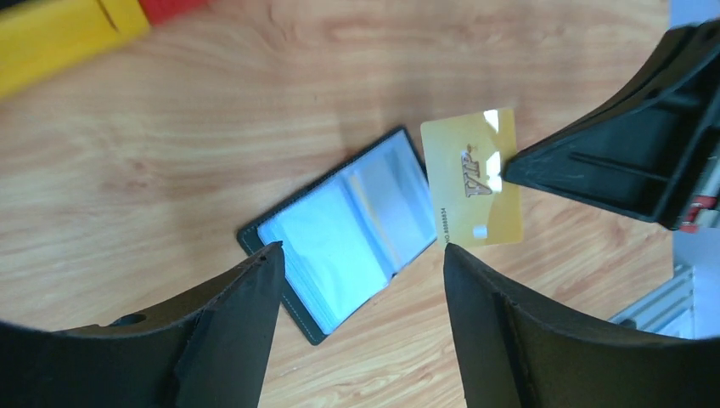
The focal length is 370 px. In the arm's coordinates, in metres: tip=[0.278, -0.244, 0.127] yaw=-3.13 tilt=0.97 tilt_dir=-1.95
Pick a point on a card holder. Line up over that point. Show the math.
Card holder: pixel (390, 208)
Where the gripper would land: (281, 228)
Error right in the image ≈ 0.089 m
Error up in the image ≈ 0.012 m
Image right, in the arm's axes = (cos(yaw), sin(yaw)) = (cos(-3.13), sin(-3.13)) = (-1.000, -0.012)
Image up, in the arm's axes = (-sin(yaw), cos(yaw)) = (0.012, -1.000)
Move = error right × image right + error up × image up = 0.089 × (-1.000, -0.012) + 0.012 × (0.012, -1.000) = (-0.089, -0.013) m
Goal = tip + move = (0.278, -0.244) + (-0.089, -0.013) = (0.189, -0.257) m
Distance to move = √((-0.089)² + (-0.013)²) = 0.090 m
Lined up before moving (within 0.02 m)? 0.090 ≥ 0.02, so no
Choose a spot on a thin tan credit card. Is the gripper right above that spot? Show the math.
Thin tan credit card: pixel (469, 142)
Where the gripper would land: (281, 228)
Error right in the image ≈ 0.084 m
Error up in the image ≈ 0.054 m
Image right, in the arm's axes = (cos(yaw), sin(yaw)) = (cos(-3.13), sin(-3.13)) = (-1.000, -0.012)
Image up, in the arm's axes = (-sin(yaw), cos(yaw)) = (0.012, -1.000)
Move = error right × image right + error up × image up = 0.084 × (-1.000, -0.012) + 0.054 × (0.012, -1.000) = (-0.083, -0.055) m
Goal = tip + move = (0.278, -0.244) + (-0.083, -0.055) = (0.195, -0.299) m
Distance to move = √((-0.083)² + (-0.055)²) = 0.100 m
Lined up (within 0.02 m)? 0.100 ≥ 0.02, so no
